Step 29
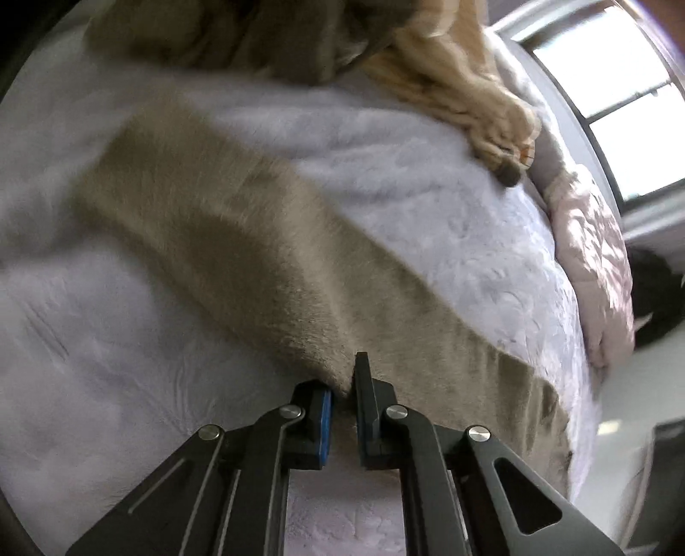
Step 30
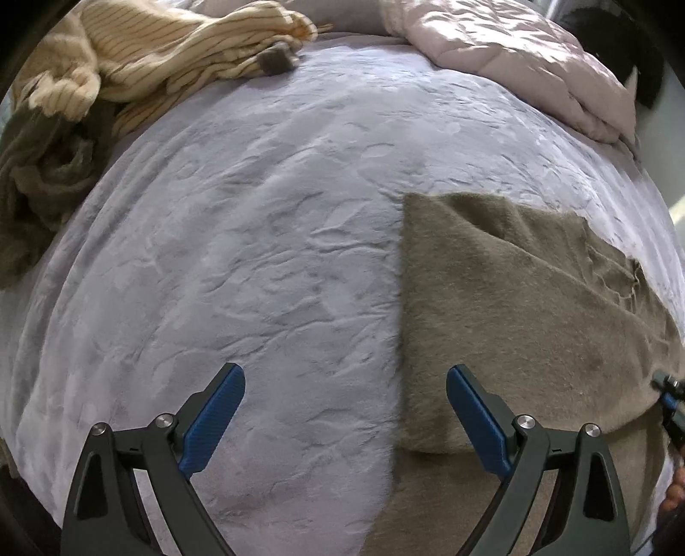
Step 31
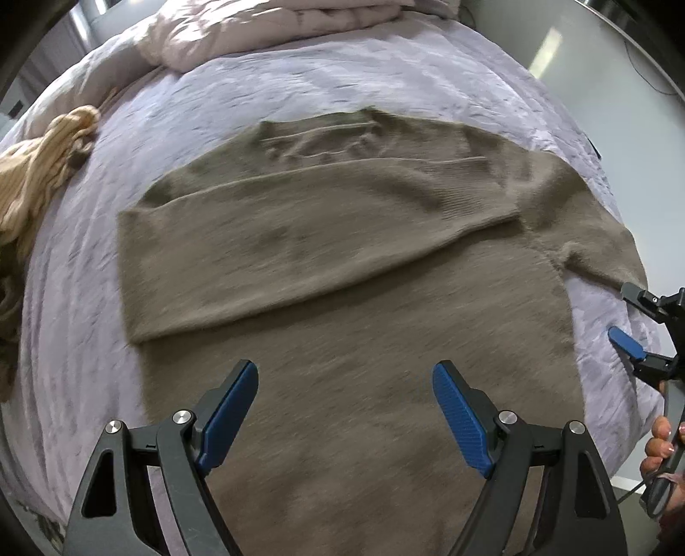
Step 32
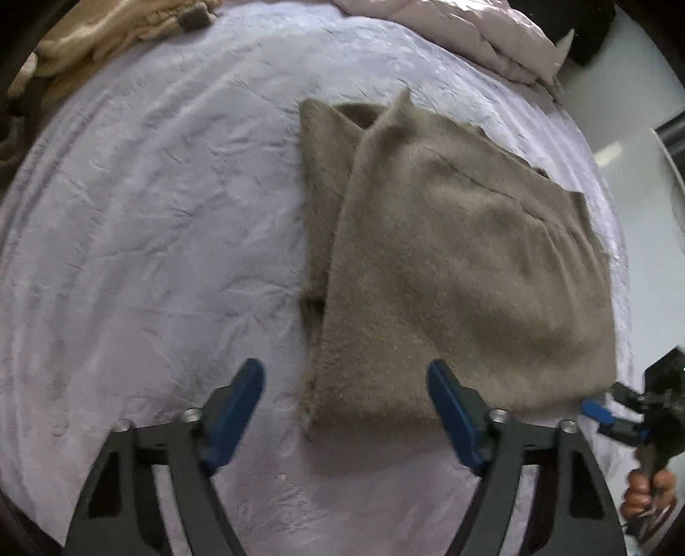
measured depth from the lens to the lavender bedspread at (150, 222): 14.1 centimetres.
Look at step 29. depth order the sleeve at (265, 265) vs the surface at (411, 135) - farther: The surface at (411, 135).
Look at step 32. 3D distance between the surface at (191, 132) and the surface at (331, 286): 17.4 centimetres.
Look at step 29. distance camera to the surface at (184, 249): 9.8 centimetres.
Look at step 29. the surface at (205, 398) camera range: 9.0 centimetres.
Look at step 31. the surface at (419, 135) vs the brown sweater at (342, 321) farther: The surface at (419, 135).
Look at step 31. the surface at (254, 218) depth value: 21.5 centimetres.
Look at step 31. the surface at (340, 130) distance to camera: 23.4 centimetres.
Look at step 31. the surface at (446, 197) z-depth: 22.4 centimetres.
